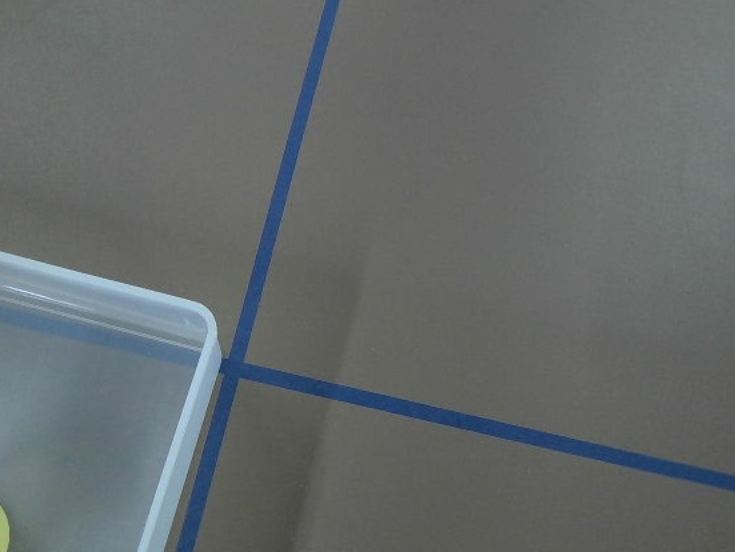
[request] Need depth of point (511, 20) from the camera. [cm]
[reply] Looks like 47.0 centimetres.
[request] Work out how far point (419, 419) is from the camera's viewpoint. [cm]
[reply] Roughly 39.9 centimetres.
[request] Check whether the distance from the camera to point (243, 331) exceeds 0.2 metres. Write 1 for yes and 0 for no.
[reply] 1
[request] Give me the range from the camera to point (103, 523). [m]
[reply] 0.368 metres or so.
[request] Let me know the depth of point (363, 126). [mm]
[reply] Looks like 440 millimetres.
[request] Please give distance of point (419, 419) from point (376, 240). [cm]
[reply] 12.2 centimetres
